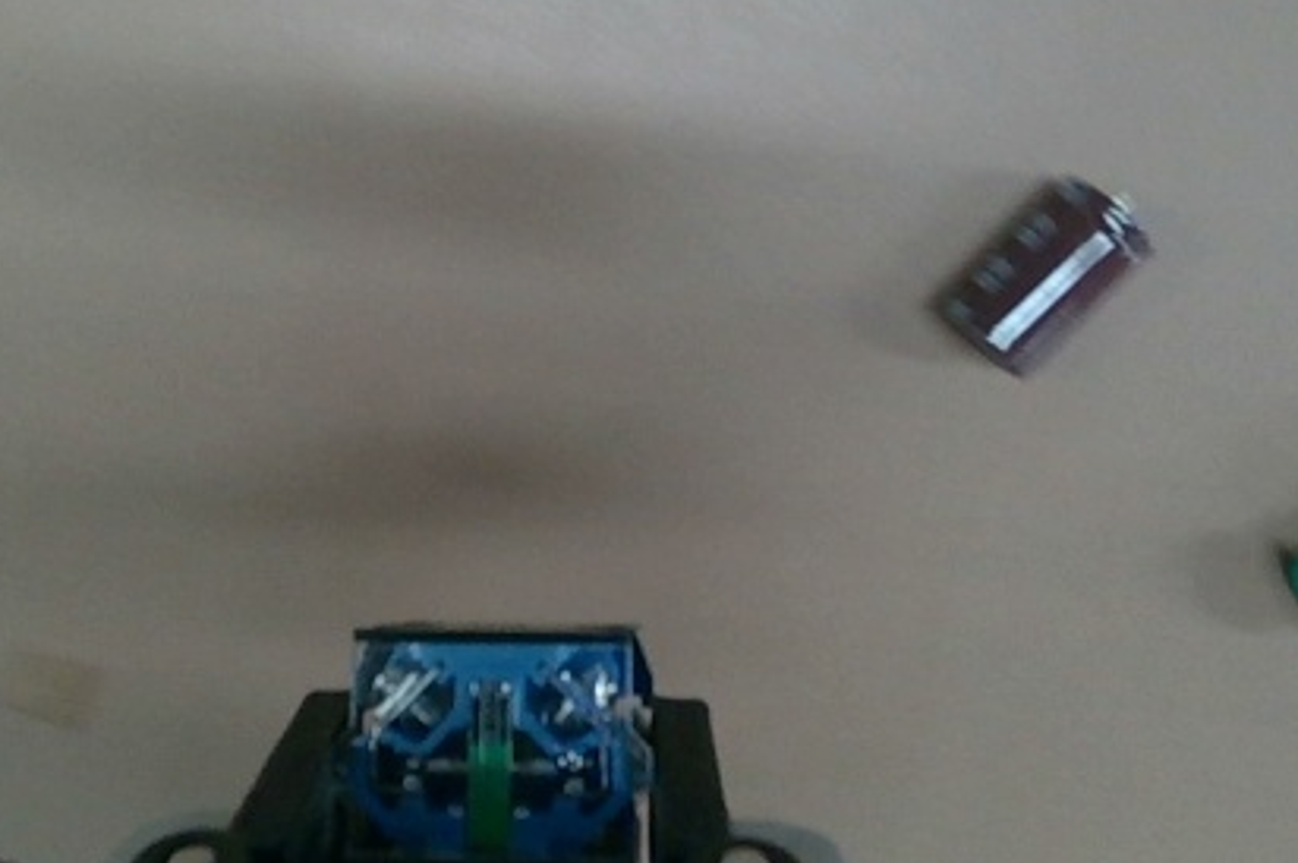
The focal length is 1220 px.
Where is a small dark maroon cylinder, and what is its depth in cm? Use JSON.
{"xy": [1075, 237], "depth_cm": 32.7}
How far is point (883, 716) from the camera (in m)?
0.38
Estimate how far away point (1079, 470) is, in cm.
36.7
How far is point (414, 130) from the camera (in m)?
0.34
